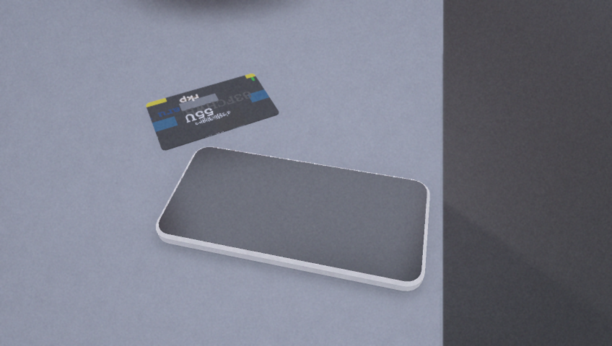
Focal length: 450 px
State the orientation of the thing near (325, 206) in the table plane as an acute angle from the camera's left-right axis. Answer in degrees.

around 13°

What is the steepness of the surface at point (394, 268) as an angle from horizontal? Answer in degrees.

around 0°

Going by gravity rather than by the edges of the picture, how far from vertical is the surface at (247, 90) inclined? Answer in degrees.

around 90°

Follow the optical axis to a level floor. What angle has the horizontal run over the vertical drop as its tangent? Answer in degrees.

around 41°

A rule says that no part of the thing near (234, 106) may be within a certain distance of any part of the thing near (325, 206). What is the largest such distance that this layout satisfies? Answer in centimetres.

around 1.5 cm

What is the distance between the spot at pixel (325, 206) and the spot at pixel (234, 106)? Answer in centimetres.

around 11.7 cm

